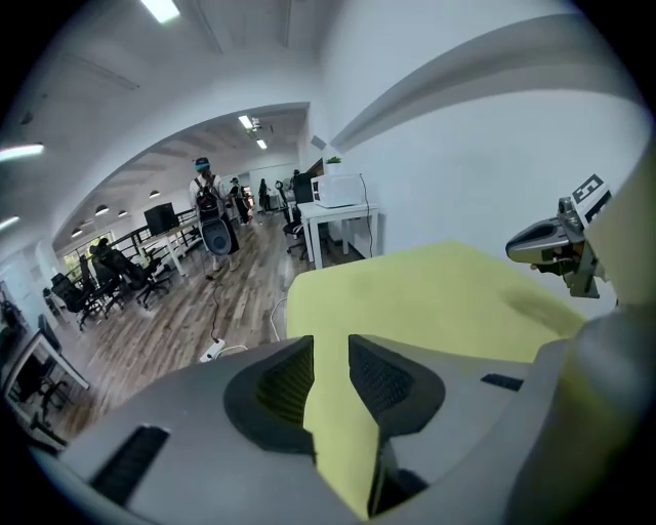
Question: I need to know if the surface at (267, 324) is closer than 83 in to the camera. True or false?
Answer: True.

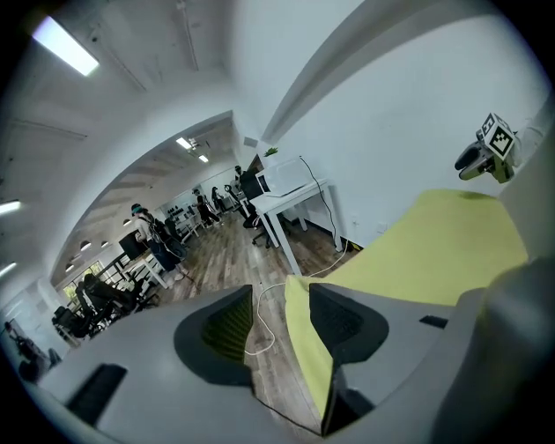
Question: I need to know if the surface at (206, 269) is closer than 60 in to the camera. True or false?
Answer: False.

